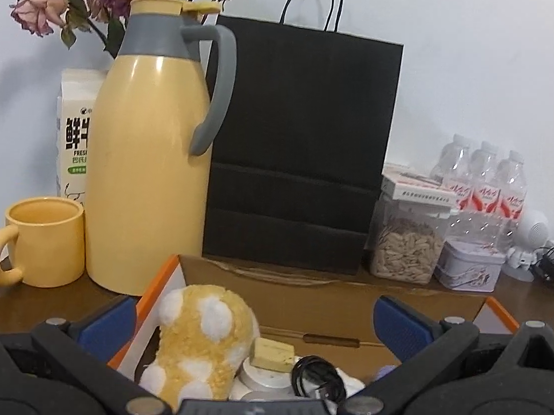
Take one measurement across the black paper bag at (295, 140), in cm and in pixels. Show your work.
True span: about 32.7 cm
Edge pixels: (279, 265), (311, 29)
Span in pixels = sqrt((311 - 279)^2 + (265 - 29)^2) = 238 px
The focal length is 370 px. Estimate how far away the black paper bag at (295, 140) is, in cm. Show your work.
Depth = focal length * true span / span in pixels = 370 * 32.7 / 238 = 50.8 cm
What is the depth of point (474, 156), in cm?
57.0
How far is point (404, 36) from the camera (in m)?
0.533
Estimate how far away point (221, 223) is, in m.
0.514
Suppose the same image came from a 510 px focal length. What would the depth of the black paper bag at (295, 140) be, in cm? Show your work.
Depth = focal length * true span / span in pixels = 510 * 32.7 / 238 = 70.1 cm
